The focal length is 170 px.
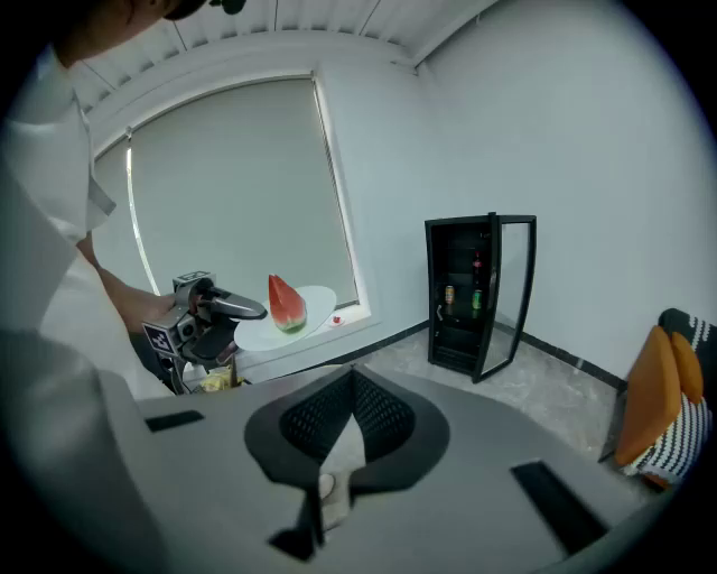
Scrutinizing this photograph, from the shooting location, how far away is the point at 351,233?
1197 millimetres

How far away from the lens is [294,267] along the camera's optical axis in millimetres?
1223

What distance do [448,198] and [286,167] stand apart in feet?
4.567

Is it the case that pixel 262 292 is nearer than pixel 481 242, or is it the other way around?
pixel 481 242

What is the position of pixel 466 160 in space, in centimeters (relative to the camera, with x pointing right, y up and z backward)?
(87.4, 100.5, -105.5)

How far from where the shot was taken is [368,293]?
131.0cm

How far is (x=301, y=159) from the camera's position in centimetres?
105.2

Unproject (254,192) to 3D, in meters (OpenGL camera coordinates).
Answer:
(-0.733, 0.652, -0.999)

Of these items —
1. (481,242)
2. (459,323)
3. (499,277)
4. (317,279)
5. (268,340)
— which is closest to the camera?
(268,340)

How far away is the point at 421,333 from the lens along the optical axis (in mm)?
1578

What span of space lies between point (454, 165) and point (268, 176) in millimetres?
1503

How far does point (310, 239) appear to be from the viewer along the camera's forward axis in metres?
1.216

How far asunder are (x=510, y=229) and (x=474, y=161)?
767 mm

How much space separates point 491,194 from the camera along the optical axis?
1003 mm

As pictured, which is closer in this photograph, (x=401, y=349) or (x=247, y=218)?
(x=247, y=218)

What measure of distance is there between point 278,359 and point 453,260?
1.505m

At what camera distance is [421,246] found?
1388 millimetres
